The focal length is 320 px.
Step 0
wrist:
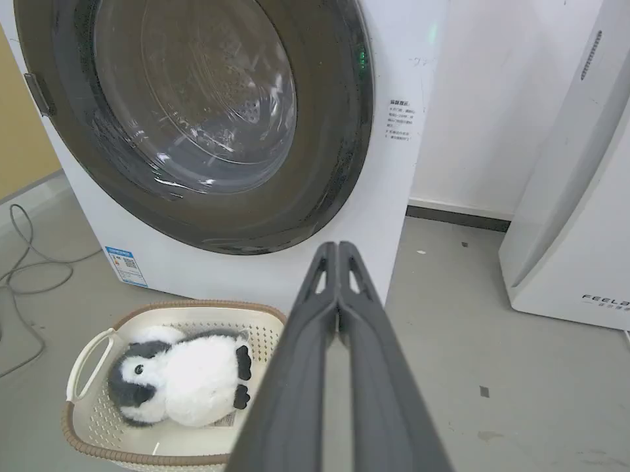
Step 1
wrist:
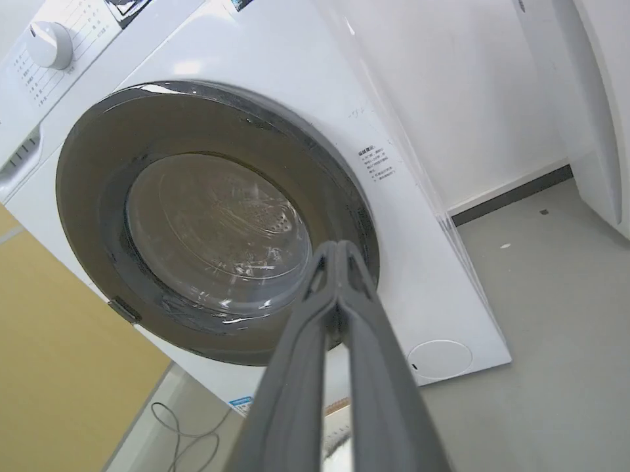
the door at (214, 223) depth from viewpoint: 53.8 cm
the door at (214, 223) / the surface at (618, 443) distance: 66.7 cm
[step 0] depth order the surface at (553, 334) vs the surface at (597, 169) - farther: the surface at (553, 334)
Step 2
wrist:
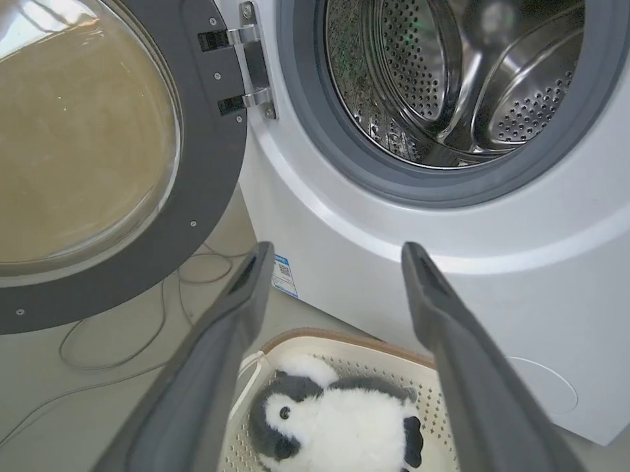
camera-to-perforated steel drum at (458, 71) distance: 60.4 cm
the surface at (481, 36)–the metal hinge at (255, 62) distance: 42.4 cm
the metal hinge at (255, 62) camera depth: 40.7 cm
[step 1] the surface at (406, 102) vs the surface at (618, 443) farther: the surface at (406, 102)
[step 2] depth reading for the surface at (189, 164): 41.2 cm
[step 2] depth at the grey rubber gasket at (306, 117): 41.7 cm
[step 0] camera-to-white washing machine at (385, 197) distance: 43.9 cm
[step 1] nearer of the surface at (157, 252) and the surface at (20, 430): the surface at (157, 252)
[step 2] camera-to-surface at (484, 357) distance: 6.6 cm
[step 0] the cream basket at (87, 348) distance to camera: 47.1 cm
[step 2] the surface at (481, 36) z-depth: 54.9 cm
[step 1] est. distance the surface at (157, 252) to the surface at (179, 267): 4.6 cm
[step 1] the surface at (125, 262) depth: 54.9 cm
